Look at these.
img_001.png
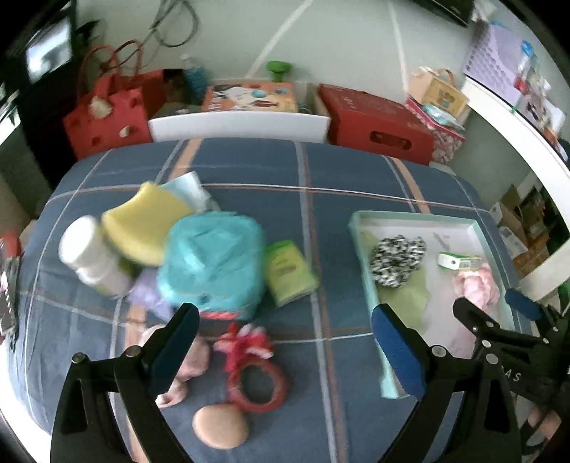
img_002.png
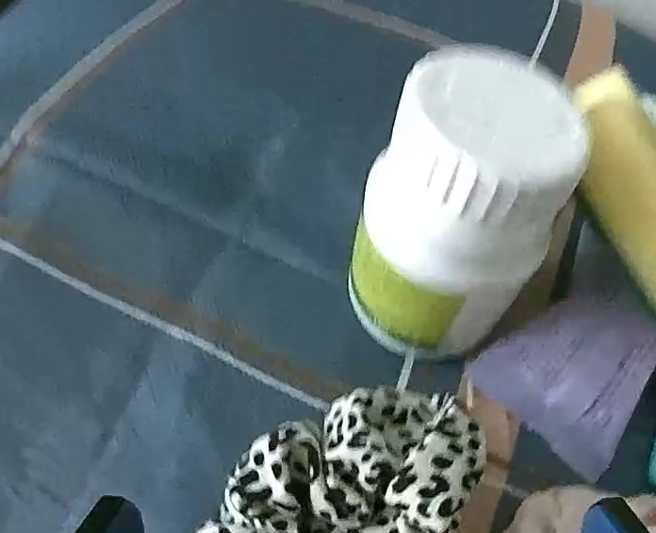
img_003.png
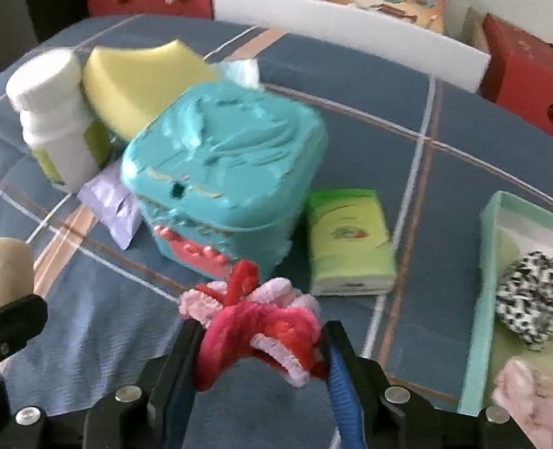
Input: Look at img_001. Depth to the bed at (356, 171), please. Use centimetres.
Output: Roughly 37.3 centimeters
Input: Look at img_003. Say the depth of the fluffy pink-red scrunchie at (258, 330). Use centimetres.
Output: Roughly 10.6 centimeters
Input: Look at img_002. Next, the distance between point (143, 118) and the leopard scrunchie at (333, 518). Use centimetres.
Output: Roughly 19.8 centimeters
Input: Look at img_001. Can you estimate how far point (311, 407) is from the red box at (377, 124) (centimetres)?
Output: Roughly 60.2 centimeters
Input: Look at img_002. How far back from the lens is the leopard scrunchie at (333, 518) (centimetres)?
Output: Roughly 14.7 centimeters
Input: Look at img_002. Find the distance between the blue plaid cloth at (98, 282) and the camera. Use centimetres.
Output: Roughly 21.0 centimeters
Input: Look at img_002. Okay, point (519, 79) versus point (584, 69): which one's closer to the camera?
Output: Point (519, 79)
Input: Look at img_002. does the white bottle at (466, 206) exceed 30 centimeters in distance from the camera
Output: No
